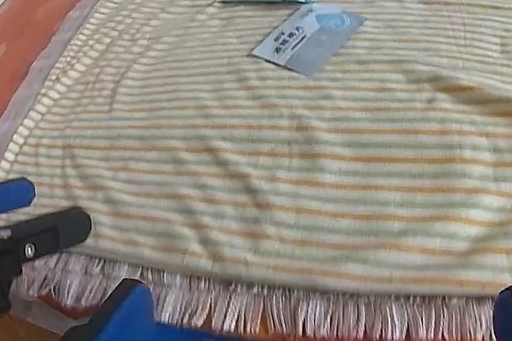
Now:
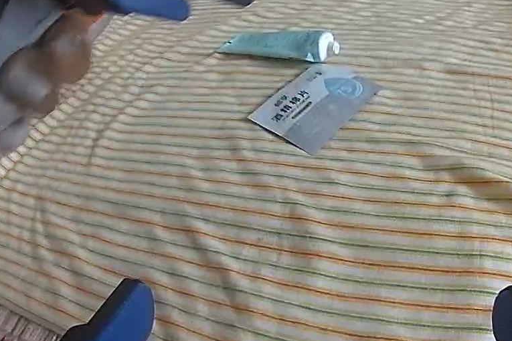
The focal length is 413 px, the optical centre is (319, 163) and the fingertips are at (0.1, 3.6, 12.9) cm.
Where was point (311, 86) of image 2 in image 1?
[304, 21]
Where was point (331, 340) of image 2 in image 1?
[341, 223]
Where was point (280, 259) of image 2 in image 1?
[291, 162]
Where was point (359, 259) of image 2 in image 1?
[358, 156]
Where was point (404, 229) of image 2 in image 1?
[394, 130]
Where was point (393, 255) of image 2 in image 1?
[387, 151]
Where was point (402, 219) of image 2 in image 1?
[392, 122]
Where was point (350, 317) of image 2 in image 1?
[355, 203]
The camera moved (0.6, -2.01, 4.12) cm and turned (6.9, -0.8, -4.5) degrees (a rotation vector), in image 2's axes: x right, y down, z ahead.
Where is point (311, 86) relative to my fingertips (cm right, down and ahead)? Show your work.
Match in image 1: (304, 21)
Lens distortion: too large to triangulate
Depth: about 29.0 cm
Right of the camera = (x - centre x) * depth / focal length = (311 - 319) * 29.0 / 413 = -0.6 cm
Down from the camera = (y - centre y) * depth / focal length = (86 - 163) * 29.0 / 413 = -5.4 cm
From the fingertips = (right, down, depth) - fingertips = (-0.6, -5.4, 29.0) - (0.1, 3.6, 12.9) = (-0.7, -9.0, 16.1) cm
Would closing now pinch that exact spot? no
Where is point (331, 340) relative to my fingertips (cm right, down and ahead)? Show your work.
Match in image 1: (341, 223)
Lens distortion: too large to triangulate
Depth: about 17.1 cm
Right of the camera: about 0.5 cm
Down from the camera: about 7.9 cm
From the fingertips = (right, down, depth) - fingertips = (0.5, 7.9, 17.1) - (0.1, 3.6, 12.9) = (0.4, 4.3, 4.2) cm
Would closing now pinch that exact spot? no
